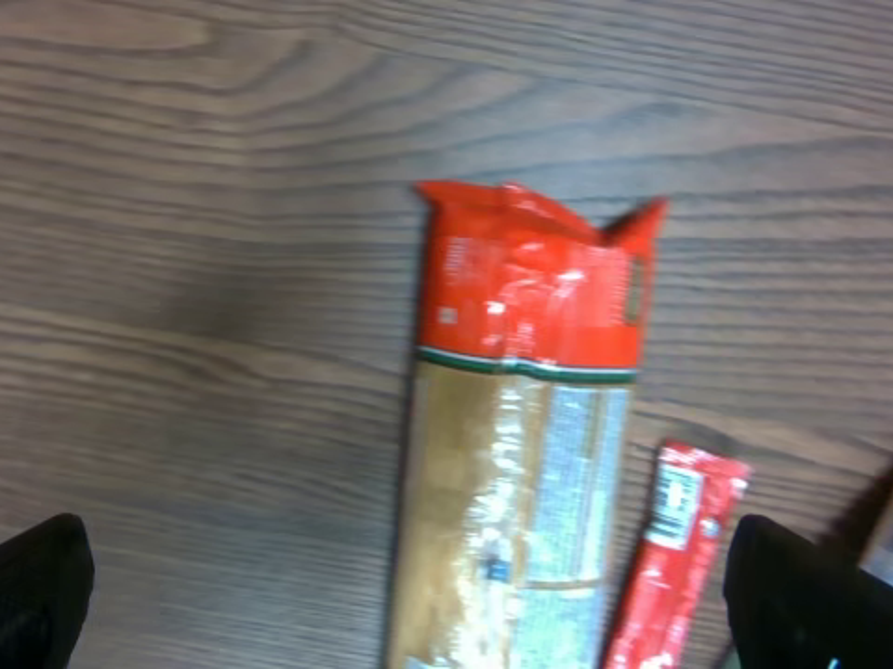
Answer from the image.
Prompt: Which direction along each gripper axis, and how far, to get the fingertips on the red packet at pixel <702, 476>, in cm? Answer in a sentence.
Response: The gripper should go 12.6 cm right, 9.0 cm down and 12.9 cm forward.

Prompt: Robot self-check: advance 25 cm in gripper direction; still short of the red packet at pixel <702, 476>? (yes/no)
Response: no

